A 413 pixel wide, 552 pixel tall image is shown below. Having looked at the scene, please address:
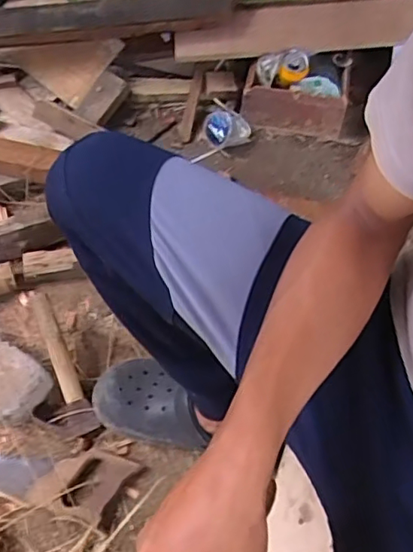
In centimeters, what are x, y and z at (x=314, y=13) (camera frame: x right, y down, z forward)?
(22.1, -53.5, 113.1)

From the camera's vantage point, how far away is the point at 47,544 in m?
0.790

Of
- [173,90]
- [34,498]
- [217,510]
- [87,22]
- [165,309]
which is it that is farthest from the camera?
[173,90]

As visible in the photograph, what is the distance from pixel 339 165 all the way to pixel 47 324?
2.148 ft

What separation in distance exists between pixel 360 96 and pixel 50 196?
37.61 inches

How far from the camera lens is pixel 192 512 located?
337 mm

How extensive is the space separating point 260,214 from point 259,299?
8.3 cm

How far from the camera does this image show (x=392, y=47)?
1161mm

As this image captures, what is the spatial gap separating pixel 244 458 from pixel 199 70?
997mm

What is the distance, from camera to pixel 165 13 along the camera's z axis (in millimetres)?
1094

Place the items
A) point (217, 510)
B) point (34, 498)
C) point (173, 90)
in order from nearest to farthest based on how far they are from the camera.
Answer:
point (217, 510), point (34, 498), point (173, 90)

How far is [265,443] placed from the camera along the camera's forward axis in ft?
1.155

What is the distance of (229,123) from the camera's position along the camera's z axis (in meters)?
1.114

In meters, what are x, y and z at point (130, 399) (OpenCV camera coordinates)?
(-0.108, 0.174, 0.814)

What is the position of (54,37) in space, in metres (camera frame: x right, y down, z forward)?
(-0.293, -0.459, 1.062)

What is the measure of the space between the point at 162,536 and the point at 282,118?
954 mm

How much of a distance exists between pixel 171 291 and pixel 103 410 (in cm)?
37.1

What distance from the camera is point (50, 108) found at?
104.5 cm

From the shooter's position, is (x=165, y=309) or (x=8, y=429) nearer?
(x=165, y=309)

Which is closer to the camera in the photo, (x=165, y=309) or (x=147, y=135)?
(x=165, y=309)

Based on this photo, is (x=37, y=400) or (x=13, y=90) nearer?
(x=37, y=400)

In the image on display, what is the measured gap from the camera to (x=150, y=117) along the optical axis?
1180mm

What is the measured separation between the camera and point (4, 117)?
43.08 inches
